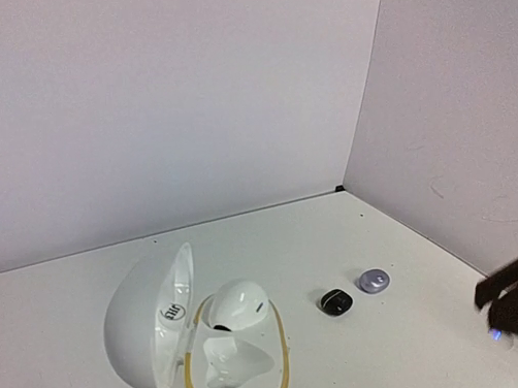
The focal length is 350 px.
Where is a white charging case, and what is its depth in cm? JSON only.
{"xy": [157, 333], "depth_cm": 7.8}
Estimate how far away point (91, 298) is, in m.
0.523
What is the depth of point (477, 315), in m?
0.576
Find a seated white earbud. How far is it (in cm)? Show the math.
Location: (239, 304)
Endpoints: (211, 305), (268, 305)
Size in the image = 268 - 211 = 57 px
Physical size ≈ 1.5 cm
Depth = focal length · physical size / size in the image = 350 · 1.5 / 57 = 9.2 cm
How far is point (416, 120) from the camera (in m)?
0.810
